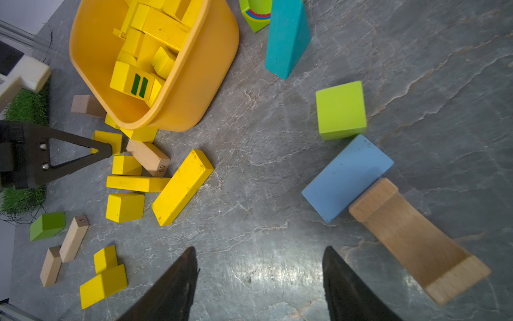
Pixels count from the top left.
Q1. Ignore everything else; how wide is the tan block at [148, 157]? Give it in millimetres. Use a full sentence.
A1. The physical width of the tan block at [148, 157] comes out to 29 mm.

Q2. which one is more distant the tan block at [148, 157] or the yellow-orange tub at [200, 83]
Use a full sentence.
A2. Between the tan block at [148, 157] and the yellow-orange tub at [200, 83], the greater distance from the camera belongs to the tan block.

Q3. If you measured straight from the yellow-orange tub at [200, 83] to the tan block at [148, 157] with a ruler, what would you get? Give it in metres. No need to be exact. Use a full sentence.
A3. The real-world distance between the yellow-orange tub at [200, 83] and the tan block at [148, 157] is approximately 0.12 m.

